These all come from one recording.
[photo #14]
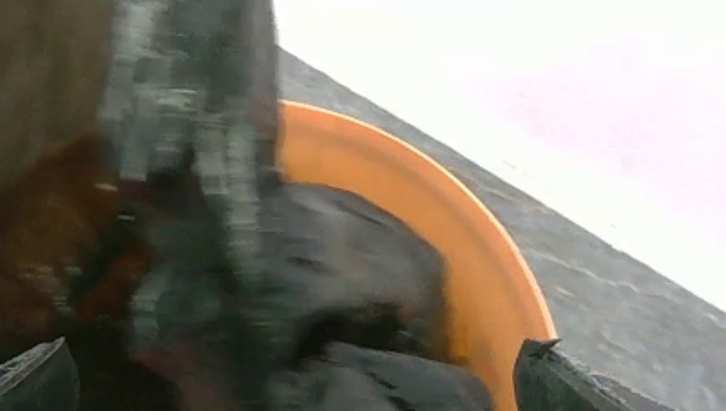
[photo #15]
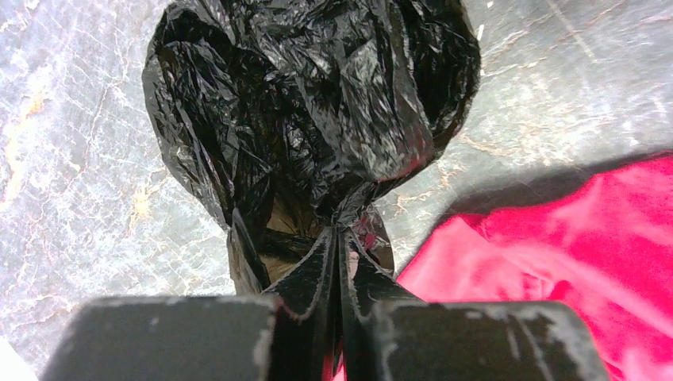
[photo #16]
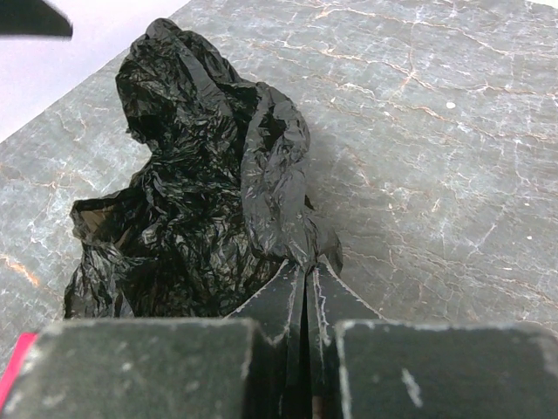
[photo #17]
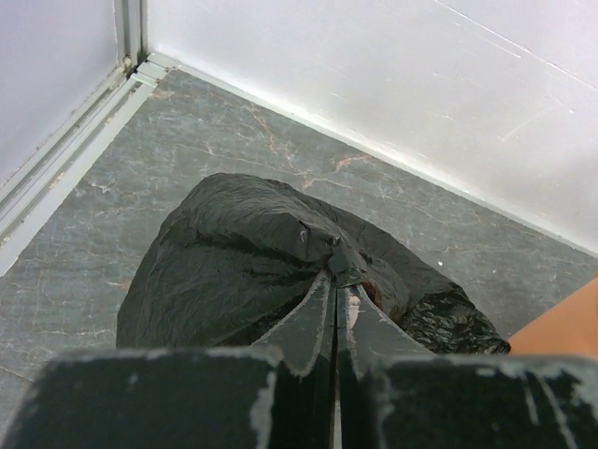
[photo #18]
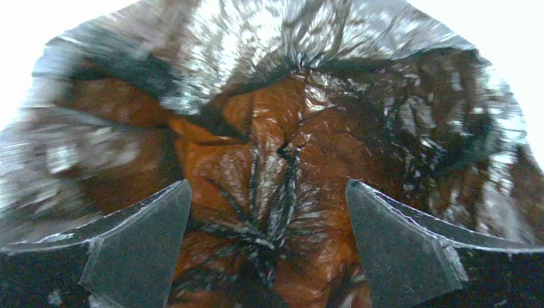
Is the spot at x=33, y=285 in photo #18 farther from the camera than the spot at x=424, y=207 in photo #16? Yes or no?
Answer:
no
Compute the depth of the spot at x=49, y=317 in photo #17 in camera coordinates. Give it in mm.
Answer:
about 399 mm
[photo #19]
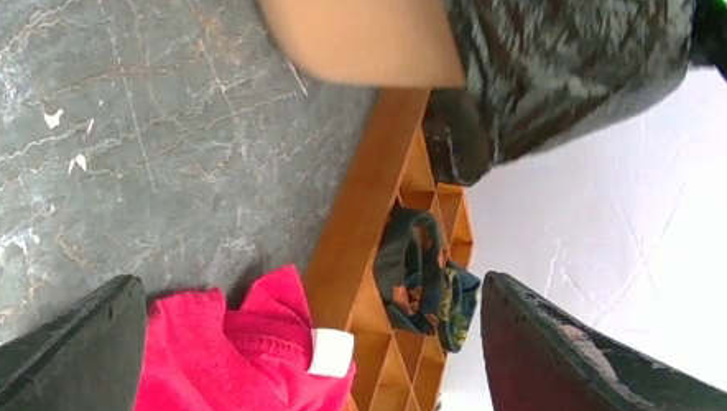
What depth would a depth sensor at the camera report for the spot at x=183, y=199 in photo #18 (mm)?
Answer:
about 137 mm
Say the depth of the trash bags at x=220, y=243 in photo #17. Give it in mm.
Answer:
about 193 mm
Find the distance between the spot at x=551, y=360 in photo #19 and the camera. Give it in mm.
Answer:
about 105 mm
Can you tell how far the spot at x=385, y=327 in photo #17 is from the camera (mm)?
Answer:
about 89 mm
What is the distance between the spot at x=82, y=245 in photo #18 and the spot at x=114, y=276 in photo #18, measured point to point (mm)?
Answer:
about 18 mm
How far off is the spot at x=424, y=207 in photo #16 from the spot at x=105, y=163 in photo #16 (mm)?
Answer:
about 355 mm
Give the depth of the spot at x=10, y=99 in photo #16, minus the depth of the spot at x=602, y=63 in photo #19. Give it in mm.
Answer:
229 mm
